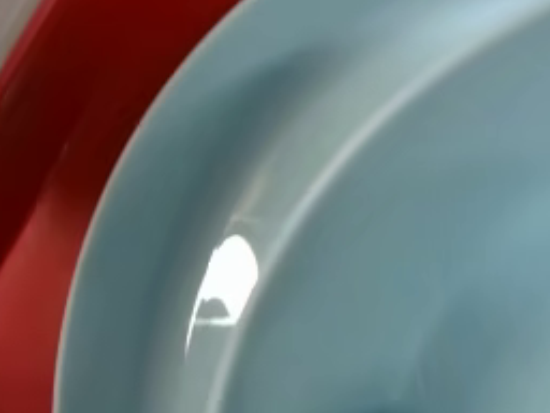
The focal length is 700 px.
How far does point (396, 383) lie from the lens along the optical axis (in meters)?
0.127

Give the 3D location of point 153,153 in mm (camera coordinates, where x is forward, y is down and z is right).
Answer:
(135, -10, -23)

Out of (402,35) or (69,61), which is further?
(69,61)

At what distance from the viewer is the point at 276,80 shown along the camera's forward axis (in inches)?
5.46

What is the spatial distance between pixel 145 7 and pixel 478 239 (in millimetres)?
93

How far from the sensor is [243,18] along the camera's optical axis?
13.5cm

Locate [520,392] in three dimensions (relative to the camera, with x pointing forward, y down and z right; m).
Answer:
(0.123, 0.033, 0.044)

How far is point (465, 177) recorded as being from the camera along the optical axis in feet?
0.427

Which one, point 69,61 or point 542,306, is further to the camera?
point 69,61

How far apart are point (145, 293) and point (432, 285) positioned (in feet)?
0.179

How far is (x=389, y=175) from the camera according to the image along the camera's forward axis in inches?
5.18

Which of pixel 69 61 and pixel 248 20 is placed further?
pixel 69 61

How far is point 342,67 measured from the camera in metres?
0.138

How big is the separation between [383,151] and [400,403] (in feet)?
0.153

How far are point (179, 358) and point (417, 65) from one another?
7.2cm

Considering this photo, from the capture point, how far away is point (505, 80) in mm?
129

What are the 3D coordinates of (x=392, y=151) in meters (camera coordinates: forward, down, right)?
(0.132, -0.010, 0.022)

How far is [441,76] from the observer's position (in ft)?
0.429

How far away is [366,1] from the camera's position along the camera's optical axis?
13.6 centimetres
